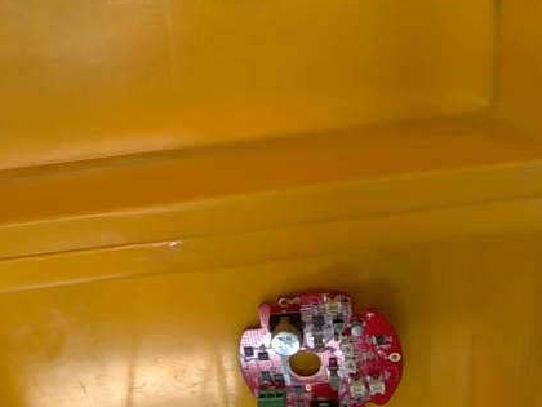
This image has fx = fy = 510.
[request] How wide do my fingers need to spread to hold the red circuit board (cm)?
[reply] approx. 9.0 centimeters
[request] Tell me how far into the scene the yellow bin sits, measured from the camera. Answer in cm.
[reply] approx. 24.2 centimeters
